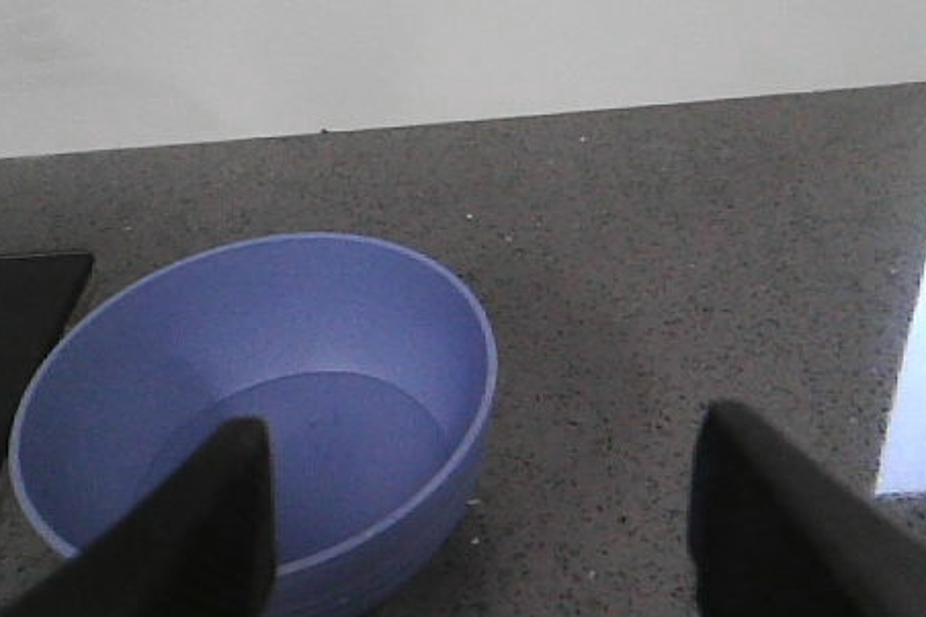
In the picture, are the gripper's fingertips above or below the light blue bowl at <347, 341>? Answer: Below
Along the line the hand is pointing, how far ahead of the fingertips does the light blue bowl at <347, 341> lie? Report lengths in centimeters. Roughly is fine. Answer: Approximately 26 centimeters
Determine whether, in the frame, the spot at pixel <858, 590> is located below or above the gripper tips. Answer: Below
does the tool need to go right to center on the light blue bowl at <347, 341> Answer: No
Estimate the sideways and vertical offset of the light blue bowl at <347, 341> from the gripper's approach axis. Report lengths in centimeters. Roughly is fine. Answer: Left: 5 centimeters, down: 12 centimeters
